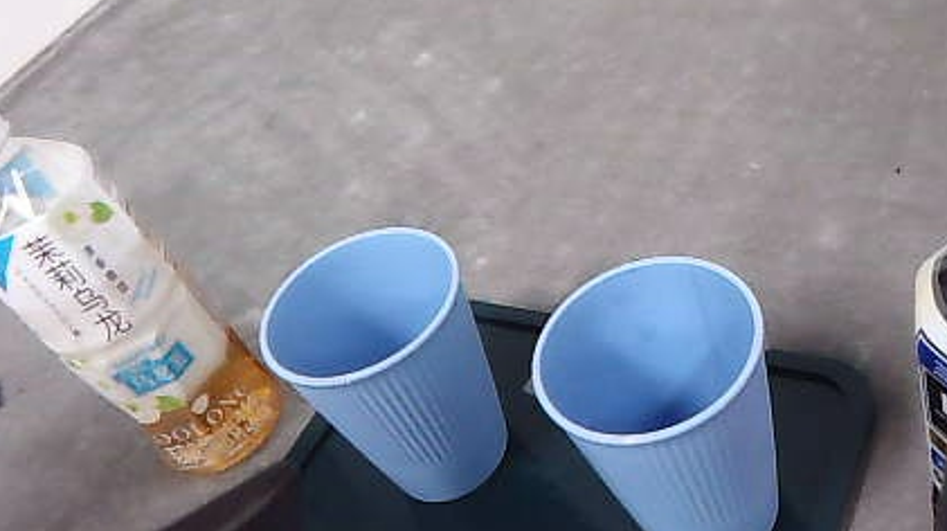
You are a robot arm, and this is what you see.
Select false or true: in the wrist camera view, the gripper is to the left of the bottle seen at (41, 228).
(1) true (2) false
2
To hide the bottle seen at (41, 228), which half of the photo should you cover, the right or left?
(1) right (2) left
2
